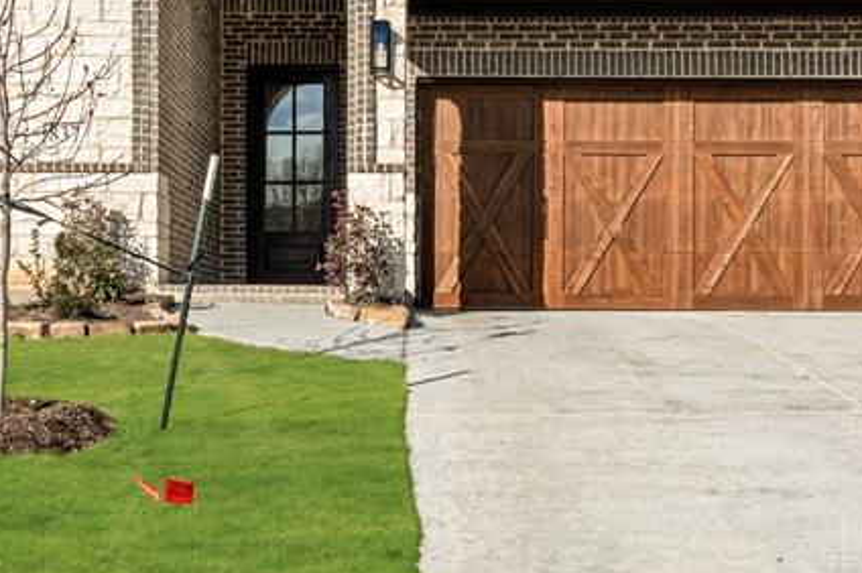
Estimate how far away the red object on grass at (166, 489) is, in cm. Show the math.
Endpoints: (135, 484), (196, 492)
Actual size ~ 33.7 cm
Apparent size = sqrt((196 - 135)**2 + (492 - 484)**2) = 62 px
Focal length ~ 1350 px
Distance from the camera = focal length * actual size / apparent size = 1350 * 33.7 / 62 = 733.8 cm
